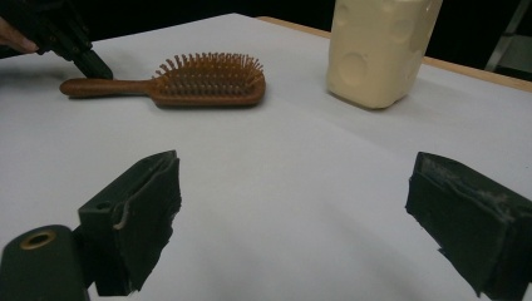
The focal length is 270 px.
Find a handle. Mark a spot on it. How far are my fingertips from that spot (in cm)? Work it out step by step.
Where the fingertips would meet: at (287, 166), depth ≈ 11.2 cm
Handle: at (78, 87), depth ≈ 31.5 cm
Forward = object depth − fingertip depth = 31.5 − 11.2 = 20.3 cm
Right of the fingertips ≈ -22.6 cm
Down from the fingertips ≈ -8.0 cm
Distance = √(forward² + right² + down²) = √(20.3² + (-22.6)² + (-8.0)²) = 31.4 cm
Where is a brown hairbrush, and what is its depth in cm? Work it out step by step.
Location: (210, 78)
Opposite edges: (63, 82), (263, 78)
Span in the image = √((263 − 63)² + (82 − 78)²) = 200 px
Real span ≈ 23.5 cm
Distance from the camera = focal length × real span / span in the image = 270 × 23.5 / 200 = 31.7 cm
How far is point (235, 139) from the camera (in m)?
0.257
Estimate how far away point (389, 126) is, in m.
0.274
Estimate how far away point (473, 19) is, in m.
1.370
